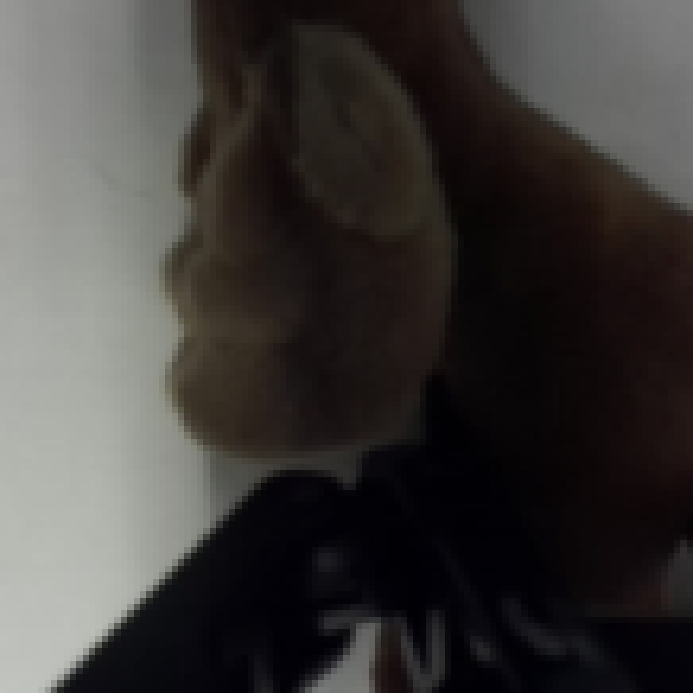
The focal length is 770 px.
For this image, determine the depth of the spot at pixel (x=3, y=365). Tell me briefly.
164 millimetres or so.

If I drew a straight line from the spot at pixel (x=3, y=365) to the spot at pixel (x=619, y=314), how long would it be? Tell me briefly.
Approximately 122 millimetres.

Given the spot at pixel (x=168, y=3) and the spot at pixel (x=619, y=314), return the one closer to the camera. Tell me briefly.
The spot at pixel (x=619, y=314), I think.

